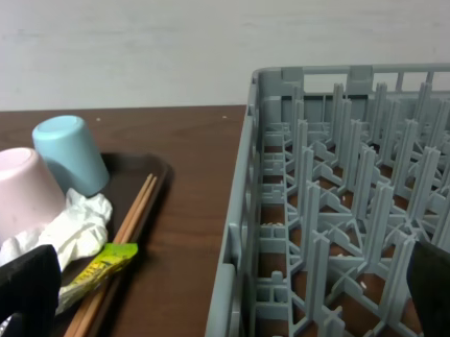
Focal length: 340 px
required lateral move for the light-blue cup seen at [66, 146] ... left
end effector advance needed to reach the light-blue cup seen at [66, 146] ... 26.4 cm
fingertip-to-pale pink cup seen at [22, 196] distance ... 29.1 cm
